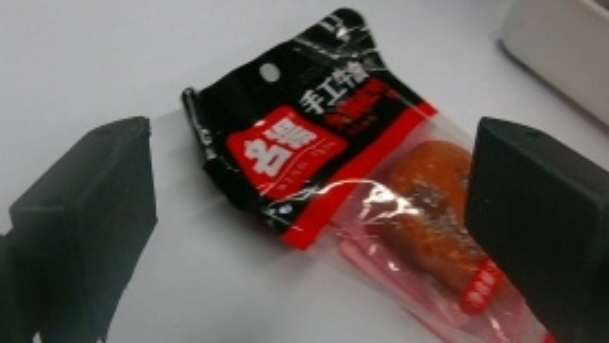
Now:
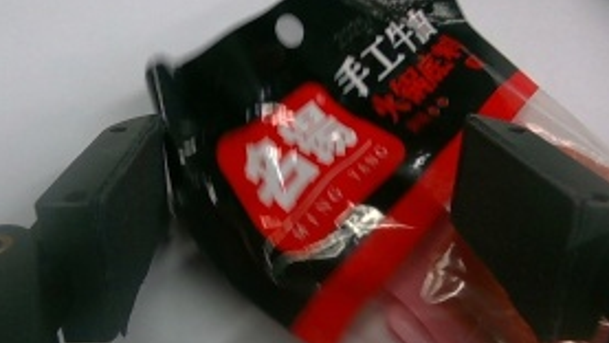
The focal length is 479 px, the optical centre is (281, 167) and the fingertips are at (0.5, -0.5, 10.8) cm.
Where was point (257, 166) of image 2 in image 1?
[252, 152]
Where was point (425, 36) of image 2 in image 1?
[360, 78]
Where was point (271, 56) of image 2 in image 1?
[258, 88]
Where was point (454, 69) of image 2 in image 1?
[379, 98]
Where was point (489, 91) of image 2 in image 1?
[403, 112]
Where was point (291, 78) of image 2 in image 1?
[271, 101]
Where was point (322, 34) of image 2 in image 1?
[290, 75]
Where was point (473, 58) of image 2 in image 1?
[392, 92]
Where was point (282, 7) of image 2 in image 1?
[264, 58]
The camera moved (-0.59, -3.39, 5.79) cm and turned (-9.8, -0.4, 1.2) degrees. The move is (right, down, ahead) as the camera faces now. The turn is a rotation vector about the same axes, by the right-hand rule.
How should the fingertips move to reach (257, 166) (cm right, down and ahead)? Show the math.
Same point in image 1: (252, 152)
Lens distortion: small
Corrected for the turn = (252, 152) rotated by (9.8, 0.4, -1.2) degrees = (254, 69)
Disparity in y = 69 − 166 = -97 px
Pixels from centre = 69 − 167 = -98 px
Depth = (focal length × move down − pixels from centre × move ahead) / disparity = (479 × (-3.39) − (-98) × 5.79) / (-97) = (-1623.81 − (-567.42)) / (-97) = -1056.39 / (-97) = 10.9 cm
Right of the camera = (x − centre x) × depth / focal length = (257 − 281) × 10.9 / 479 = -0.5 cm
Down from the camera = (y − centre y) × depth / focal length = (166 − 167) × 10.9 / 479 = 0.0 cm
From the fingertips = (right, down, depth) − fingertips = (-0.5, 0.0, 10.9) − (0.5, -0.5, 10.8) = (-1.0, 0.5, 0.1) cm
Between the fingers? yes
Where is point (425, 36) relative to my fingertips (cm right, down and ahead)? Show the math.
Same point in image 1: (360, 78)
Lens distortion: small
Corrected for the turn = (360, 78) rotated by (9.8, 0.4, -1.2) degrees = (365, -12)
Disparity in x = 365 − 425 = -60 px
Pixels from centre = 365 − 281 = 84 px
Depth = (focal length × move right − pixels from centre × move ahead) / disparity = (479 × (-0.59) − 84 × 5.79) / (-60) = (-282.61 − 486.36) / (-60) = -768.97 / (-60) = 12.8 cm
Right of the camera = (x − centre x) × depth / focal length = (425 − 281) × 12.8 / 479 = 3.8 cm
Down from the camera = (y − centre y) × depth / focal length = (36 − 167) × 12.8 / 479 = -3.5 cm
From the fingertips = (right, down, depth) − fingertips = (3.8, -3.5, 12.8) − (0.5, -0.5, 10.8) = (3.3, -3.0, 2.0) cm
Between the fingers? no
